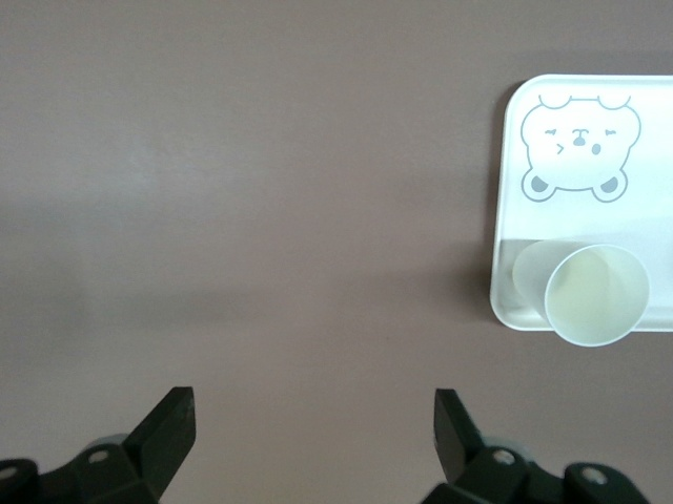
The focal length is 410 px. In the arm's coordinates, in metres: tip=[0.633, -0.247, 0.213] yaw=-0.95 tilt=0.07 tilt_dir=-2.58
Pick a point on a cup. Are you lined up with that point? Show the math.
Cup: at (587, 288)
Spot straight below the gripper: (329, 287)
Error right in the picture ≈ 0.234 m
Error up in the picture ≈ -0.003 m
Picture right, in the arm's axes = (cos(yaw), sin(yaw)) = (cos(-0.95), sin(-0.95)) = (0.582, -0.813)
Picture up, in the arm's axes = (-sin(yaw), cos(yaw)) = (0.813, 0.582)
Move = error right × picture right + error up × picture up = 0.234 × (0.582, -0.813) + (-0.003) × (0.813, 0.582) = (0.134, -0.192) m
Goal = tip + move = (0.633, -0.247) + (0.134, -0.192) = (0.767, -0.439) m
Distance to move = √(0.134² + (-0.192)²) = 0.234 m
Lined up (within 0.02 m)? 0.234 ≥ 0.02, so no
